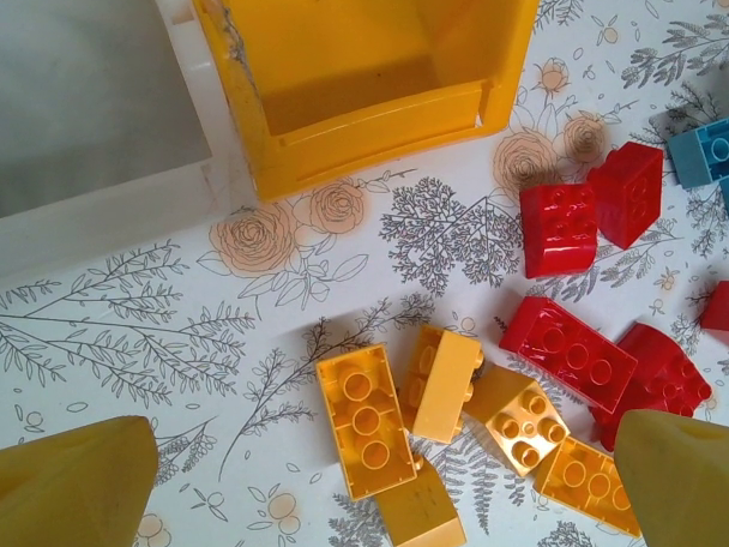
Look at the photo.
After rotating the photo 90 degrees counterclockwise, is the orange-yellow brick at <437, 388> higher or lower than the blue brick at <708, 154>? lower
To get the blue brick at <708, 154> farther from the gripper, should someone slide it left or right in the camera image? right
